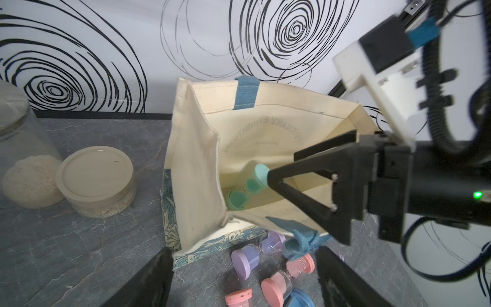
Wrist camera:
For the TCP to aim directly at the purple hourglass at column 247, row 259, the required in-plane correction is 0 in to the right and 7 in down.
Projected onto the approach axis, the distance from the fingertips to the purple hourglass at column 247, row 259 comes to 5 in.
